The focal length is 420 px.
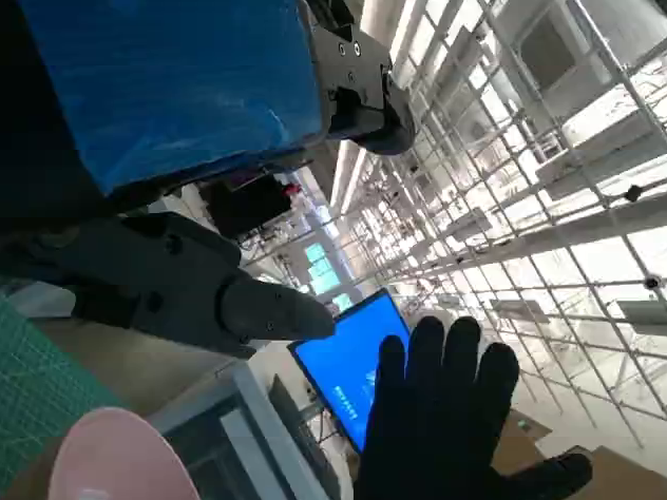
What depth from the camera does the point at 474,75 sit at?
346.7cm

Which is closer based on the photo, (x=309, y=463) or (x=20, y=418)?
(x=20, y=418)

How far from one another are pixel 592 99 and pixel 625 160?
425 millimetres

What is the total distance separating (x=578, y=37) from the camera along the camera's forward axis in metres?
2.404

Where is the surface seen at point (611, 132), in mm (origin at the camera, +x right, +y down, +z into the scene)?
(1701, -720, 2524)

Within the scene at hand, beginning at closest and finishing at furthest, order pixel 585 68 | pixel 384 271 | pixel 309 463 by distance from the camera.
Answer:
1. pixel 309 463
2. pixel 585 68
3. pixel 384 271

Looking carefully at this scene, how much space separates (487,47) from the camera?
3.159 m

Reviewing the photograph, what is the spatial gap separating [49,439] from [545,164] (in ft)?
11.444

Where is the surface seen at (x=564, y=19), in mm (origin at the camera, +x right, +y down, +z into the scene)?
(1360, -1361, 2438)

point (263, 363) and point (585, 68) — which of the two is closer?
point (263, 363)

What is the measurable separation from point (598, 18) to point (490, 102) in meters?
1.191

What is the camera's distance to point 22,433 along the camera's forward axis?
1.186 ft

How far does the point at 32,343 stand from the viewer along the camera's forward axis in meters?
0.432

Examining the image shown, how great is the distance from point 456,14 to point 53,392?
12.268ft

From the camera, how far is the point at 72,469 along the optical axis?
0.302 m

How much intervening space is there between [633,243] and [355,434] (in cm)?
258.8

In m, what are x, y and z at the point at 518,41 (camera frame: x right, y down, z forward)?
(1.262, -1.421, 2.816)

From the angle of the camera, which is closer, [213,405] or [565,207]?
[213,405]

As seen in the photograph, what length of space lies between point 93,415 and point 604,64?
9.550 feet

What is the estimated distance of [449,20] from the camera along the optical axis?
334.9 cm

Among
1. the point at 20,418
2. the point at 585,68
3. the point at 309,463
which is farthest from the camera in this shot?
the point at 585,68

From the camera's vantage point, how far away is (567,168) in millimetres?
3002

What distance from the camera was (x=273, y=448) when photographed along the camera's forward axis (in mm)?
1049
